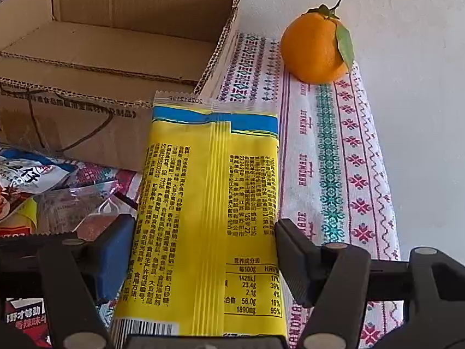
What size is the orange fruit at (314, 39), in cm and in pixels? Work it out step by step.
Actual size ≈ 8.7 cm
Endpoints: (310, 8), (322, 84)
Size in the image = √((322 - 310)² + (84 - 8)²) = 77 px
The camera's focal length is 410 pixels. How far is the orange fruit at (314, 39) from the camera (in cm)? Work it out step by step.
Depth = focal length × actual size / size in the image = 410 × 8.7 / 77 = 46.3 cm
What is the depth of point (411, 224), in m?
0.672
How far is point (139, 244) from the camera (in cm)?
12.7
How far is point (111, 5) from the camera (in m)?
0.487
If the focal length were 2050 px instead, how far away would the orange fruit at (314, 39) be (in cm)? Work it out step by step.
Depth = focal length × actual size / size in the image = 2050 × 8.7 / 77 = 231.6 cm
